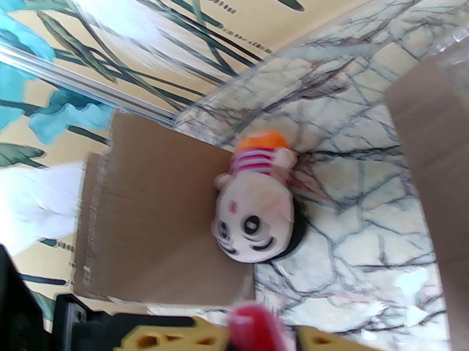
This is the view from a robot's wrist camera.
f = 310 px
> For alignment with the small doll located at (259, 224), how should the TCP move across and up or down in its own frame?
0.3 in to the left; 5.0 in down.
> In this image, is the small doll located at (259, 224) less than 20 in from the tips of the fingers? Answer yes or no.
Yes.
